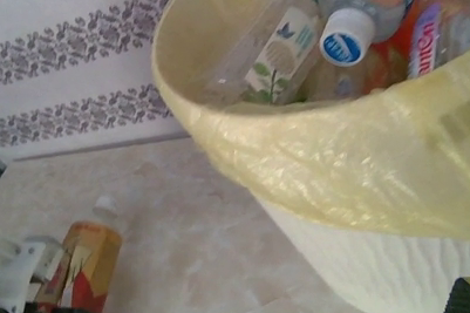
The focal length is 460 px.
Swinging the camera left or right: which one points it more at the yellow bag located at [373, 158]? right
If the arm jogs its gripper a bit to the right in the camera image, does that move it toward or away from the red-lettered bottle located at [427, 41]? toward
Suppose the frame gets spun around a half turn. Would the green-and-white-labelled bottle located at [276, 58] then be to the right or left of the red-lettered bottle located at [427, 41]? right
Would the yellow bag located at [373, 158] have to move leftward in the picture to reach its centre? yes
